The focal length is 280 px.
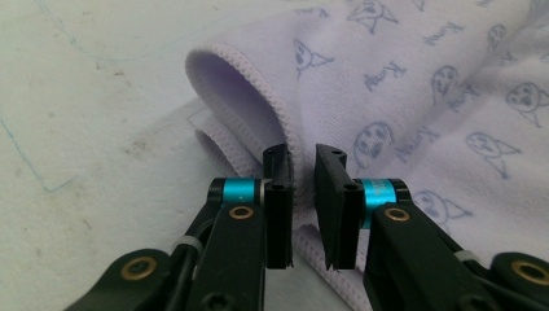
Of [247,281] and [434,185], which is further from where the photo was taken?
[434,185]

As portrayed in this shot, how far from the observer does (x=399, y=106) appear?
133 mm

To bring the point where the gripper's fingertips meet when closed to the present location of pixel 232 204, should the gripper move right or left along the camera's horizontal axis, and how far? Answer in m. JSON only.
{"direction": "left", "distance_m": 0.021}

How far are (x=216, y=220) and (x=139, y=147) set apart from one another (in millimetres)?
93

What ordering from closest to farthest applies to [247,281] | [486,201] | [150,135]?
[247,281], [486,201], [150,135]

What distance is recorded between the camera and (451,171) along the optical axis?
136 millimetres

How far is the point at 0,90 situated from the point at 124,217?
10.9 centimetres

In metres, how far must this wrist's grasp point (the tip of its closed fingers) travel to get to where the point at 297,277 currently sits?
0.043

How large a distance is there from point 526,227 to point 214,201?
127 millimetres

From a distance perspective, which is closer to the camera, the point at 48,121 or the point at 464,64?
the point at 48,121

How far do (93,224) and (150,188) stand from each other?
2.7cm

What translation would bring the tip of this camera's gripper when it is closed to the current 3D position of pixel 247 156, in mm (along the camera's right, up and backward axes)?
(-21, 7, -4)

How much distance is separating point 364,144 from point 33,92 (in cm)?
17.7

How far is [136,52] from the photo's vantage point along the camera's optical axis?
0.571ft

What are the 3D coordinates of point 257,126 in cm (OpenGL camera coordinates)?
(-0.7, 1.2, -11.5)

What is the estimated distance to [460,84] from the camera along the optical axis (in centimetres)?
17.0

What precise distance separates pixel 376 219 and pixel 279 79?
0.059 meters

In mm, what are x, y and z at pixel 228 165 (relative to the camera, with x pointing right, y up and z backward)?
(-21, -4, -129)

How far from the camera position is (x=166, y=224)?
0.123m

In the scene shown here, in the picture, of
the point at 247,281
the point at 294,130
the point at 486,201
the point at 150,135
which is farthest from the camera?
the point at 150,135

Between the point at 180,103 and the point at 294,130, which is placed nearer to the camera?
the point at 294,130

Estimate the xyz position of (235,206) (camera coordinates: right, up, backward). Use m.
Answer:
(-0.010, -0.013, -0.074)

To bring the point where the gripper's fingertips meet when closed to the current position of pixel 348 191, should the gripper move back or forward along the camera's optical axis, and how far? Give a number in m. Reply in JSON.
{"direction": "back", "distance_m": 0.039}

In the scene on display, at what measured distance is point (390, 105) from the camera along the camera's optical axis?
0.131 m

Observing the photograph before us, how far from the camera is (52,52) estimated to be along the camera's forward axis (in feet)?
0.555

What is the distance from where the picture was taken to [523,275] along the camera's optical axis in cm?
5.5

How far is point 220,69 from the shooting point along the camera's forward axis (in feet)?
0.370
